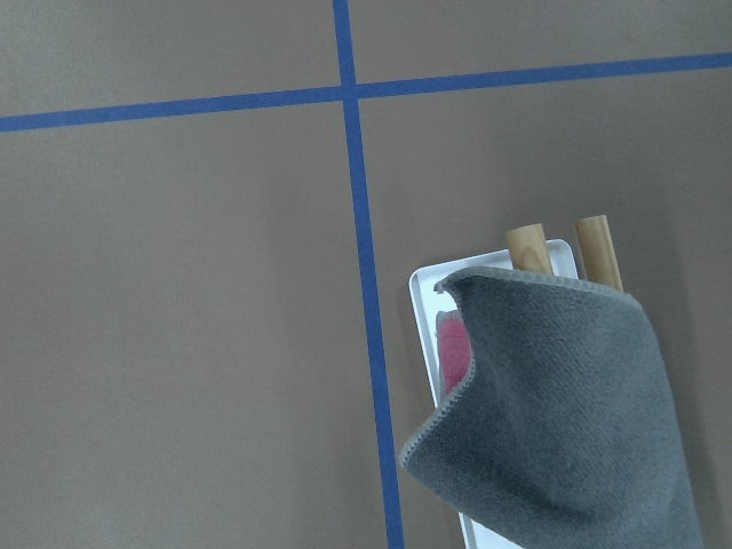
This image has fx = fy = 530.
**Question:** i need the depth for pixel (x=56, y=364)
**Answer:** 0.333 metres.

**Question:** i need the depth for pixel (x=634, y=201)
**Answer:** 0.349 metres.

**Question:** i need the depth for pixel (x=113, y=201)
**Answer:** 0.341 metres.

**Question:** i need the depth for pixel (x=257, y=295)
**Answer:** 0.339 metres.

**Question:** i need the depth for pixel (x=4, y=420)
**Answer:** 0.329 metres.

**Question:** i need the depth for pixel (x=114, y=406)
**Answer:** 0.332 metres.

